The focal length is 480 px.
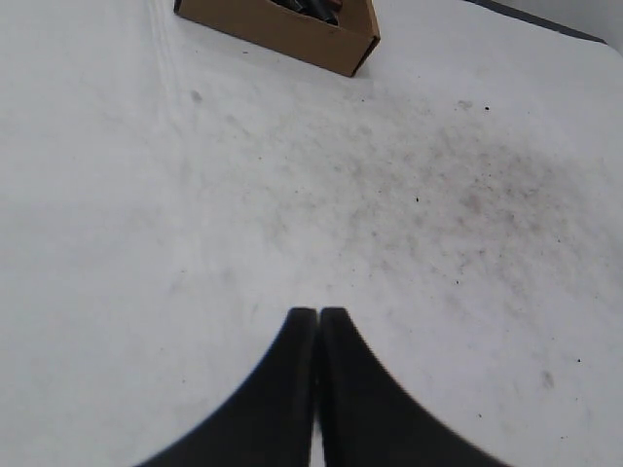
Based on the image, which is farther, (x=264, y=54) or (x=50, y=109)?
(x=264, y=54)

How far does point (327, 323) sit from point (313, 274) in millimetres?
153

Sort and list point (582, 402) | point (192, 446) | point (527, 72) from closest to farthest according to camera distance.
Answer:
point (192, 446)
point (582, 402)
point (527, 72)

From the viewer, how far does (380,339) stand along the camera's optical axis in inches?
9.83

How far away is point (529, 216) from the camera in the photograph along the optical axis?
1.262 feet

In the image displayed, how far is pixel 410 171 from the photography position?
354 millimetres

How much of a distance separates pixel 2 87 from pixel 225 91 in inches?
4.94

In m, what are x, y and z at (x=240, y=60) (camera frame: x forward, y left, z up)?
(0.351, 0.052, 0.111)

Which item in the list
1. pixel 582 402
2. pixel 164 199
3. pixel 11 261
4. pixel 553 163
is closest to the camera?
pixel 11 261

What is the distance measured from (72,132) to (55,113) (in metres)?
0.015

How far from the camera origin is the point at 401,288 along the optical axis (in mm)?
278

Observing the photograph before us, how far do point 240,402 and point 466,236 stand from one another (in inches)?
11.23

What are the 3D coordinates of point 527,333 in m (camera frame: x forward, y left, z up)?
(0.300, -0.133, -0.075)

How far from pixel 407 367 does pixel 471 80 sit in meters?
0.355

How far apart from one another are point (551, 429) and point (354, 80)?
0.934ft

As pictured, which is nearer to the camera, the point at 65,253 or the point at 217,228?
the point at 65,253

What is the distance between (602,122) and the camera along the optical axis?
23.00 inches

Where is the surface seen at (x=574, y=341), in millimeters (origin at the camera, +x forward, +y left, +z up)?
(314, -170, -83)

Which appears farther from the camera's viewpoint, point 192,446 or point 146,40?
point 146,40

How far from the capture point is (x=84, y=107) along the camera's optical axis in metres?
0.262

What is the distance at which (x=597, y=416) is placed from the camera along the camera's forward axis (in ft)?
0.922

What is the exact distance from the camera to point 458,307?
0.288 meters

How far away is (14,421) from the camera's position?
0.164 meters
